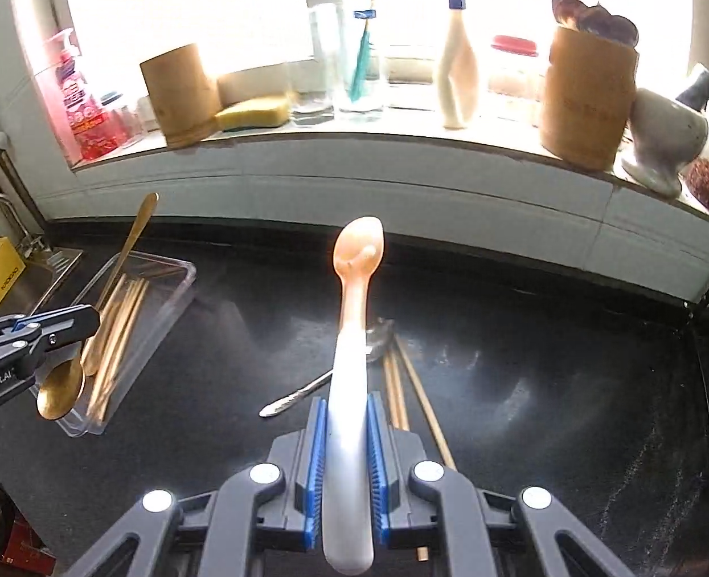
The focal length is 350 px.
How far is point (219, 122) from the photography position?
1.327 ft

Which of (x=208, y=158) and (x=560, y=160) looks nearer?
(x=560, y=160)

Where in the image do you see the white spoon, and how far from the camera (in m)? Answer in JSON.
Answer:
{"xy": [353, 357], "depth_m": 0.127}

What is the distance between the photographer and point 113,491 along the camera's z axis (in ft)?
0.858

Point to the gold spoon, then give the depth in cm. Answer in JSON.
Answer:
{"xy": [61, 392], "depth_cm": 13.5}

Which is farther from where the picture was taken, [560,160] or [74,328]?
[560,160]

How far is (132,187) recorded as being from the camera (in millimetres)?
516

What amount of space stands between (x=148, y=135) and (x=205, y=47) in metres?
0.216

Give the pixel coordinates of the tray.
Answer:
(173, 295)

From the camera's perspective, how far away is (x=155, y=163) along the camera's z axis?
0.460 meters

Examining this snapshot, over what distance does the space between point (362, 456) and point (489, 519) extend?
0.051 m

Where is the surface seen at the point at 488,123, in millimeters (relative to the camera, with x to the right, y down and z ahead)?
(152, -191, 349)

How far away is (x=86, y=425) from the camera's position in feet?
0.995

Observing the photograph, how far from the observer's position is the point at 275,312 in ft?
1.369

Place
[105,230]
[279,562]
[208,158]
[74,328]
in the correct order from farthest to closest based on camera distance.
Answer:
[105,230] → [208,158] → [279,562] → [74,328]

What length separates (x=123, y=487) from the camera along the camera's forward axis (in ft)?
0.874

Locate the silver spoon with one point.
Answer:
(304, 391)

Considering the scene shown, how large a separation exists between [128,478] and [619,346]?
1.917ft

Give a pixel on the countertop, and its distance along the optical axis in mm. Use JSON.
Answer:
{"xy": [544, 391], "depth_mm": 311}

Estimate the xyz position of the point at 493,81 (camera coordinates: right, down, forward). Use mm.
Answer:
(156, -237, 324)

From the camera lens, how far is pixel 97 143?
1.571 ft

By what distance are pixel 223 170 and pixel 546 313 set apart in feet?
1.498
